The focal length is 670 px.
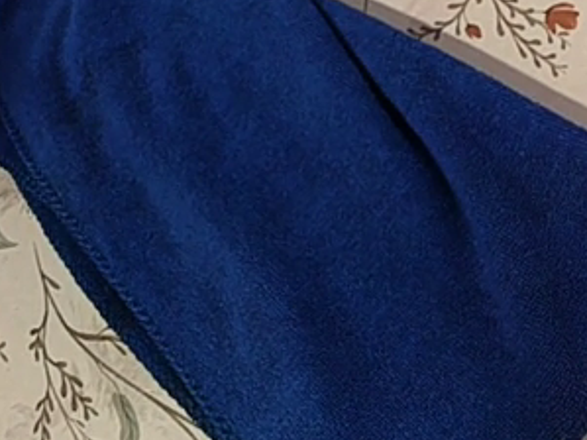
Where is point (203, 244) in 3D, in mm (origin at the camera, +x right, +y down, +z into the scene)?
(-29, 8, 217)

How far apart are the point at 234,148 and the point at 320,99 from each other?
1.33 inches

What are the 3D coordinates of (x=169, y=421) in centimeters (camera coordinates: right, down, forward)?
(-4.2, 6.9, 22.1)

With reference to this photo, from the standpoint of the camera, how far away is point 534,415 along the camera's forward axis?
0.548 feet

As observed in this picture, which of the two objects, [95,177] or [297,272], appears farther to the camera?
[95,177]

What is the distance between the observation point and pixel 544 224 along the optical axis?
0.18m

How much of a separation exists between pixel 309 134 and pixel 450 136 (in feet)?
0.15

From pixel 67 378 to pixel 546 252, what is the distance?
176 mm

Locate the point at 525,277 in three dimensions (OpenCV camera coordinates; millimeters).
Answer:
(63, 17, 177)

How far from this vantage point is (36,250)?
0.861ft

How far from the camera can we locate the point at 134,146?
238 millimetres

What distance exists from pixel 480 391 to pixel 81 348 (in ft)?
0.48

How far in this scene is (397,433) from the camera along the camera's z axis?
0.18 meters

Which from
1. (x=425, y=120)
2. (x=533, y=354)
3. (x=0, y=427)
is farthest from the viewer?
(x=0, y=427)

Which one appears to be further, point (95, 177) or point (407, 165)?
point (95, 177)

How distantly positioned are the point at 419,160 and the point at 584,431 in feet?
0.30

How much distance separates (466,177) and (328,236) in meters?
0.04

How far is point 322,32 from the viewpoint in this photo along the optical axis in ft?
0.71

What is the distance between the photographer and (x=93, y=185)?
242 mm

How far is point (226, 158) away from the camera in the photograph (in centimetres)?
22.3

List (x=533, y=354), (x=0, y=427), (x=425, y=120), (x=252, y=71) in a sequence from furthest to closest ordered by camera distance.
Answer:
(x=0, y=427) → (x=252, y=71) → (x=425, y=120) → (x=533, y=354)

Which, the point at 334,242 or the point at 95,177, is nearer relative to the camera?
the point at 334,242

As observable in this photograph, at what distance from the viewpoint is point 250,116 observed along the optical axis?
8.83 inches
